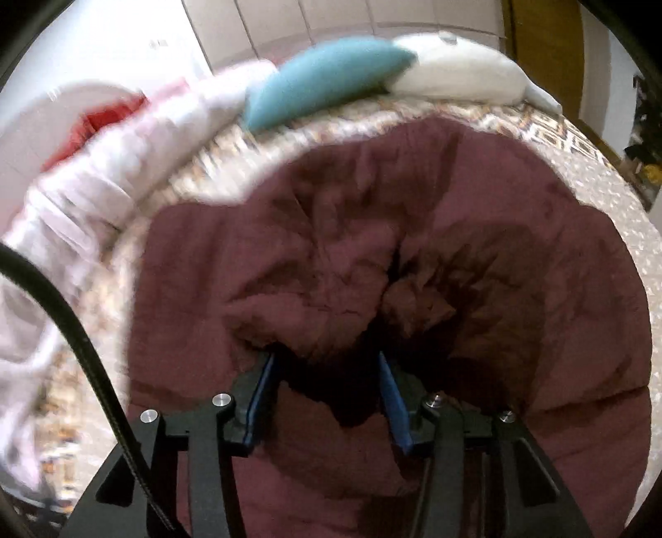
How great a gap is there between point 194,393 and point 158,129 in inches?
23.31

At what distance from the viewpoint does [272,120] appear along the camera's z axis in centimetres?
44.7

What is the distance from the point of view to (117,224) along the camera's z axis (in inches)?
15.71

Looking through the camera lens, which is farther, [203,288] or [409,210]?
[203,288]

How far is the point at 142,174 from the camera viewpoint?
1.359 ft

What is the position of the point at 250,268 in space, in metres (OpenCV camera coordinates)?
(-0.038, -0.008, 0.124)

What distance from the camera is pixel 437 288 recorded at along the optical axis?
0.106 m

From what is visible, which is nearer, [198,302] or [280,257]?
[280,257]

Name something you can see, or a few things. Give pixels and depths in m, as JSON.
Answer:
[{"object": "teal cushion", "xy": [327, 79], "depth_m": 0.395}]

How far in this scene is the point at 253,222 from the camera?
13.9 cm

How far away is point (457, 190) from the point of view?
0.112 meters

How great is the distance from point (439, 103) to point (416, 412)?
2.029ft

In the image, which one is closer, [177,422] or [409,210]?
[177,422]

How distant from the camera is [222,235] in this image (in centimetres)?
18.0

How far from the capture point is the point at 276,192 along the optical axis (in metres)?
0.140

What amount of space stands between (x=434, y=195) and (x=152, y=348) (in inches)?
8.77

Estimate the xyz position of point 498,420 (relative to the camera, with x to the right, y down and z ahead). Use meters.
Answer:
(0.057, 0.045, 0.061)

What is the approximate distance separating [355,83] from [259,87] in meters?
0.231
